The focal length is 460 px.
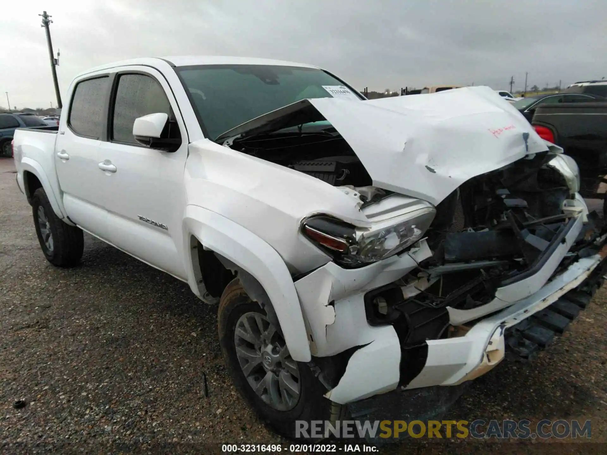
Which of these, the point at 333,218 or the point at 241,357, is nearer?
the point at 333,218

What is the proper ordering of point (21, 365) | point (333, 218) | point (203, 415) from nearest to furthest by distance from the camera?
point (333, 218) → point (203, 415) → point (21, 365)

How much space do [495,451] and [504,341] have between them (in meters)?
0.70

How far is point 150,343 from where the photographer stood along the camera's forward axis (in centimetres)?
323

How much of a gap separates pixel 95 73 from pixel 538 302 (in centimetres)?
373

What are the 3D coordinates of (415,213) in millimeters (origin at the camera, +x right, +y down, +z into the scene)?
(463, -59, 1874)

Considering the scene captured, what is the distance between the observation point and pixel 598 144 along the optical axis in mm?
4719

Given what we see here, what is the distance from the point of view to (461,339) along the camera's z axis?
184 cm

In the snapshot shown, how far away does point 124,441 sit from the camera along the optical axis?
233 cm

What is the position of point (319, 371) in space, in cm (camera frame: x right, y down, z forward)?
(7, 59, 187)

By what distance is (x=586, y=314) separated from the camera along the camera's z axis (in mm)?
3457

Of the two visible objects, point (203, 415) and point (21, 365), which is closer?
point (203, 415)

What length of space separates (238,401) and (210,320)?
1.04m

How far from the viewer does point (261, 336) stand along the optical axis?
2240 mm

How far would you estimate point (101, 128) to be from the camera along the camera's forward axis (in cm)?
351

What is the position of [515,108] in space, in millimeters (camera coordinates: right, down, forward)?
(1272, -712, 2732)

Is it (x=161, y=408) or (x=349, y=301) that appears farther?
(x=161, y=408)

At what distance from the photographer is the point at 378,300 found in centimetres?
193

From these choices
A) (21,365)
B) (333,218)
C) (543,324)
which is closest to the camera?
(333,218)

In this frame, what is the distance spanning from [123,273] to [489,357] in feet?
12.3

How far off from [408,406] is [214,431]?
3.39ft

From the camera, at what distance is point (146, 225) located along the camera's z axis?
9.81ft

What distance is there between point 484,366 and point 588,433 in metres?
0.92
